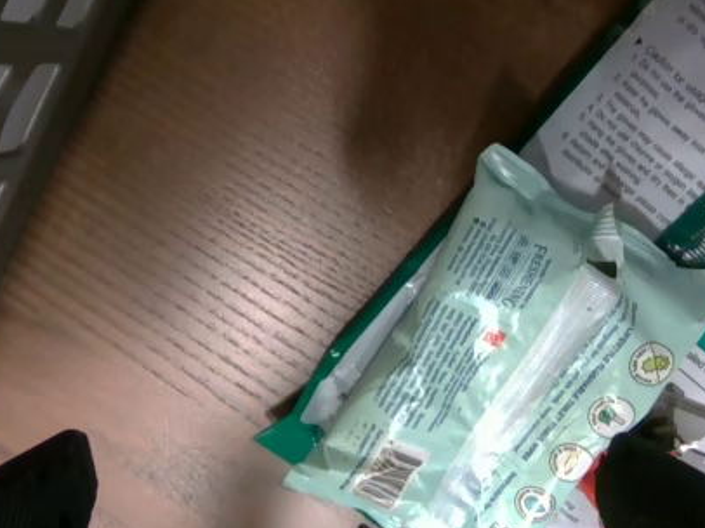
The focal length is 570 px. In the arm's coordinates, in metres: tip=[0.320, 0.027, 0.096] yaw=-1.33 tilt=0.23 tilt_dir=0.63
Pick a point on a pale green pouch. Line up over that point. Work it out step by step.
Pale green pouch: pixel (532, 351)
Where the gripper would land: (365, 286)
Error right in the image ≈ 0.050 m
Error up in the image ≈ -0.008 m
Image right, in the arm's axes = (cos(yaw), sin(yaw)) = (cos(-1.33), sin(-1.33)) = (0.238, -0.971)
Image up, in the arm's axes = (-sin(yaw), cos(yaw)) = (0.971, 0.238)
Move = error right * image right + error up * image up = 0.050 * (0.238, -0.971) + (-0.008) * (0.971, 0.238) = (0.004, -0.050) m
Target = tip + move = (0.320, 0.027) + (0.004, -0.050) = (0.324, -0.023) m
Length of the move = sqrt(0.004^2 + (-0.050)^2) = 0.050 m
Lined up already (within 0.02 m)? 0.050 >= 0.02, so no
